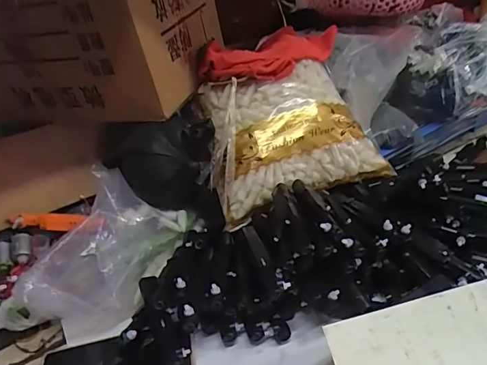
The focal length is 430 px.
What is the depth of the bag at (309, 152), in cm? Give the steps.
Edge pixels: (226, 225), (393, 169)
True span ≈ 24.7 cm
Apparent span = √((393 - 226)² + (225 - 169)²) = 176 px
Depth = focal length · true span / apparent span = 430 · 24.7 / 176 = 60.3 cm
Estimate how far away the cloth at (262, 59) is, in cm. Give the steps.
Edge pixels: (197, 70), (334, 42)
True span ≈ 20.4 cm
Apparent span = √((334 - 197)² + (70 - 42)²) = 140 px
Depth = focal length · true span / apparent span = 430 · 20.4 / 140 = 62.7 cm
